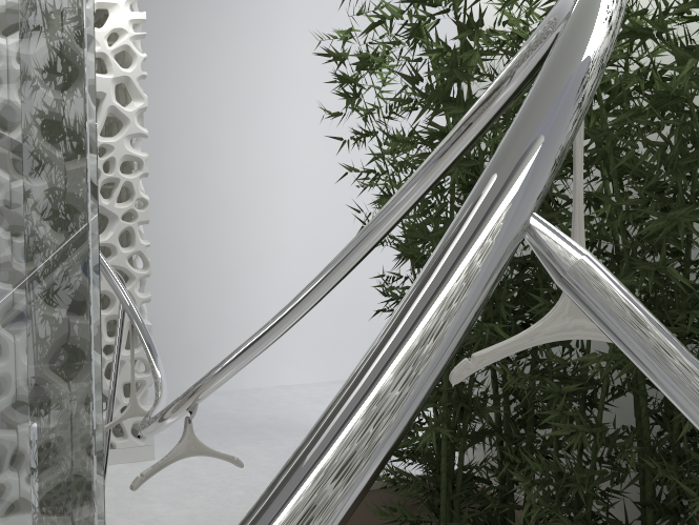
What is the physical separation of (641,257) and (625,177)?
42 centimetres

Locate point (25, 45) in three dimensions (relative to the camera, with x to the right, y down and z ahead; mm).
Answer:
(-495, -331, 1433)

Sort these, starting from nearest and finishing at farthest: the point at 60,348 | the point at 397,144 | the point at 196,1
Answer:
the point at 60,348, the point at 397,144, the point at 196,1

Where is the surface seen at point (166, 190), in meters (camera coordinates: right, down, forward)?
(-1.68, -0.66, 8.57)

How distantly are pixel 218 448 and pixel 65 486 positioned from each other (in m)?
5.22

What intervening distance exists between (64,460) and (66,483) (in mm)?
38

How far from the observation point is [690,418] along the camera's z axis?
2.42ft

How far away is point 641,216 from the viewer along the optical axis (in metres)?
3.45

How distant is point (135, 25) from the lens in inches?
247

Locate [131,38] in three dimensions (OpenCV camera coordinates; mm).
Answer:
(-1430, -1472, 6151)

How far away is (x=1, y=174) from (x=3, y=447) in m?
0.42

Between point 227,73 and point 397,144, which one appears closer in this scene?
point 397,144

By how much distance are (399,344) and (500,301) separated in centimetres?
330

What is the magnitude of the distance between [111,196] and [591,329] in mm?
5059

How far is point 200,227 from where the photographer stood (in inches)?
343

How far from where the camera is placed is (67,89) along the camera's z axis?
1.46 metres

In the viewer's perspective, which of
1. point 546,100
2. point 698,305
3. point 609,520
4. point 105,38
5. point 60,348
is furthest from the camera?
point 105,38

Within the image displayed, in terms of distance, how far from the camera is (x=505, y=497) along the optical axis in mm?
4423

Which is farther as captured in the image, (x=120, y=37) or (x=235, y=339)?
(x=235, y=339)

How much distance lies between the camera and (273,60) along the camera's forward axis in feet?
29.5

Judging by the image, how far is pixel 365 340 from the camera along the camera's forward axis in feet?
31.3

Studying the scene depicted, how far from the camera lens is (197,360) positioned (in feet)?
28.7
